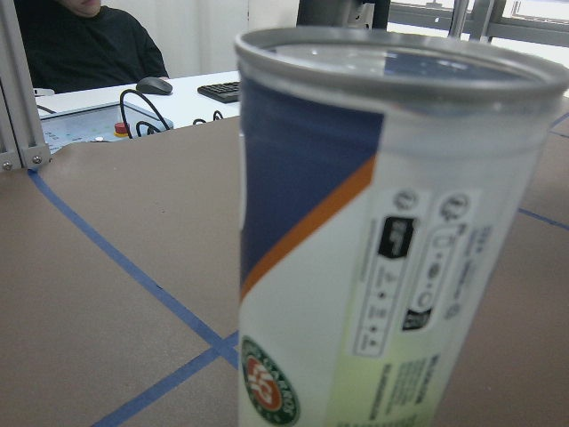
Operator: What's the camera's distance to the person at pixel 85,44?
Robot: Roughly 137.0 centimetres.
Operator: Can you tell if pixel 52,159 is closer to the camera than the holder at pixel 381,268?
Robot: no
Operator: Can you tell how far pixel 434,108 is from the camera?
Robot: I'd say 8.3 centimetres.
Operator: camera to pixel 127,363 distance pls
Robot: The depth is 27.0 centimetres.
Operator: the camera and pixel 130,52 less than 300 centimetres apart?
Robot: yes
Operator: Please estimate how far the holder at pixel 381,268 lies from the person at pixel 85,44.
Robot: 153.6 centimetres
